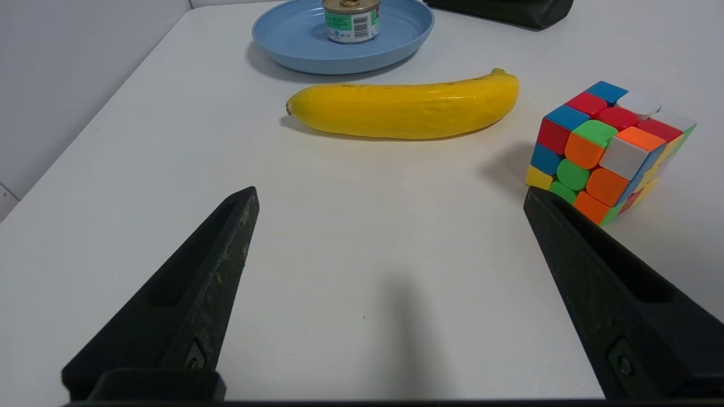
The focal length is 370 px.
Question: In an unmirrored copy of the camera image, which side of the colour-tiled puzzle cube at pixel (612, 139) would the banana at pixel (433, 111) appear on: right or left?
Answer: Left.

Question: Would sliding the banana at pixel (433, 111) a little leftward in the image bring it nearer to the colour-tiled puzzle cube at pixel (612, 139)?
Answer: No.

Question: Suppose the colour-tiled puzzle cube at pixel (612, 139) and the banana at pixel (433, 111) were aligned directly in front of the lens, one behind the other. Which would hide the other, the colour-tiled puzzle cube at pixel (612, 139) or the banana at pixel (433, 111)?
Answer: The colour-tiled puzzle cube.

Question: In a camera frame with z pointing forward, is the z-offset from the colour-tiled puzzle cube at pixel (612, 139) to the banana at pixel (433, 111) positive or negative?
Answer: Positive.

